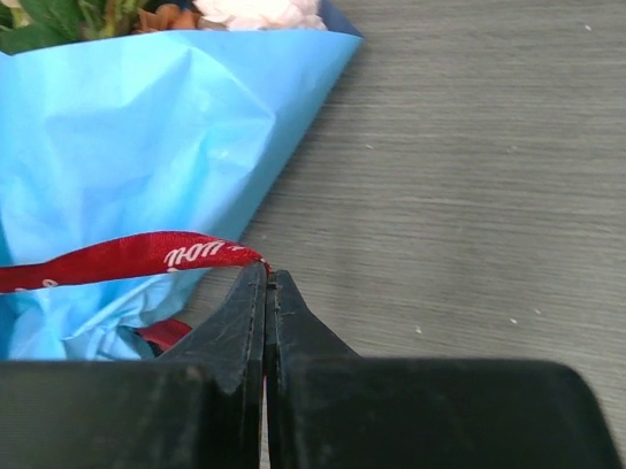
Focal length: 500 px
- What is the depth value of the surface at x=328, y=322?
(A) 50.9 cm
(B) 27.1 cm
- (B) 27.1 cm
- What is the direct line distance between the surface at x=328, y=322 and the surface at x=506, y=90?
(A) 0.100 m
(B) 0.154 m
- (B) 0.154 m
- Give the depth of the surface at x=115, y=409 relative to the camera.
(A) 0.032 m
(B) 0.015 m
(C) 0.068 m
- (A) 0.032 m
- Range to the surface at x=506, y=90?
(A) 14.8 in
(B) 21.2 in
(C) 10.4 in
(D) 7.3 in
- (C) 10.4 in
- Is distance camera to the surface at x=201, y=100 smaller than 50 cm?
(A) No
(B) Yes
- (B) Yes
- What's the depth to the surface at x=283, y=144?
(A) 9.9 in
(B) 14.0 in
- (A) 9.9 in
